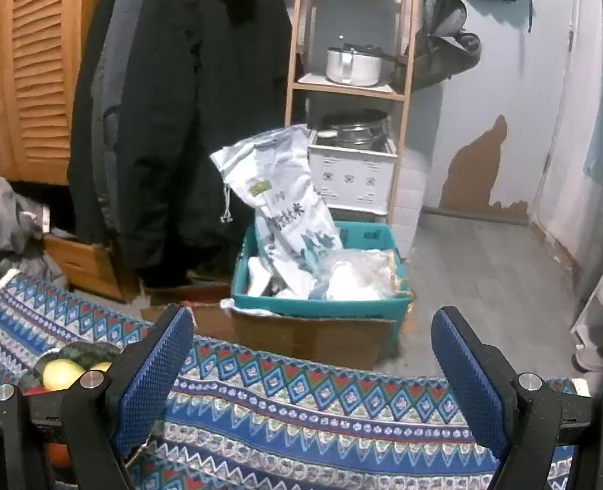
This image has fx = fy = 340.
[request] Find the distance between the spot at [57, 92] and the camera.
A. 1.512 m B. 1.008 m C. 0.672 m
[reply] C
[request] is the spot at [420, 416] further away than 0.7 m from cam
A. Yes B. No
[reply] B
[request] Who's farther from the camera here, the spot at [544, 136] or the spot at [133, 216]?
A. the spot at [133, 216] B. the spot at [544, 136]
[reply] B
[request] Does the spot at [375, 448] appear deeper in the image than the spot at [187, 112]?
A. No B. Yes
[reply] A
